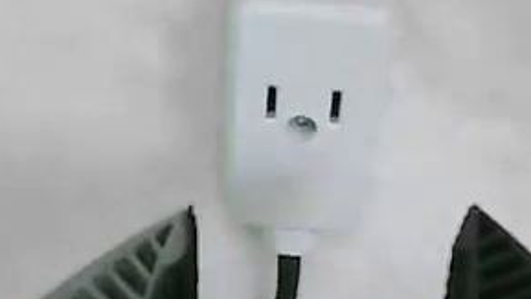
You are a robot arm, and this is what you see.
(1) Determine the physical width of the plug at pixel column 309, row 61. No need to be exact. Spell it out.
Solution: three centimetres
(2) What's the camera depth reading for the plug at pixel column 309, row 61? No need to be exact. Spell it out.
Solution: sixteen centimetres
